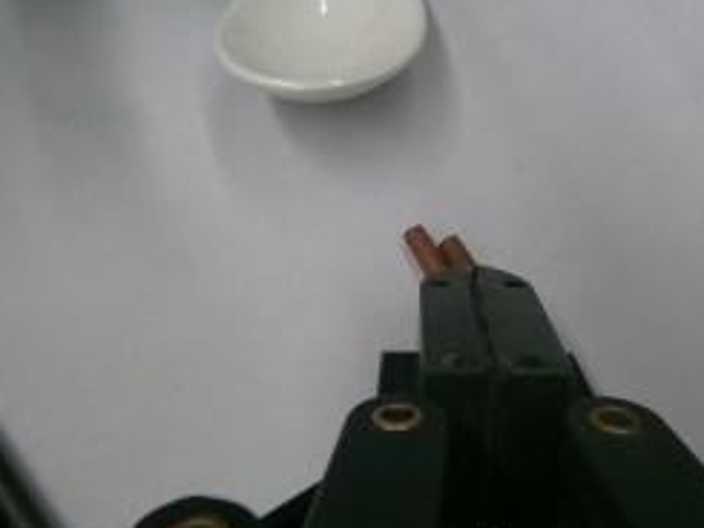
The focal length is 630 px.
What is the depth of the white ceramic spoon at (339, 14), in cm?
13.2
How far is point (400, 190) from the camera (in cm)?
13.1
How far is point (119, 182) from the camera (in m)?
0.133
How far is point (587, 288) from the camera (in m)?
0.121
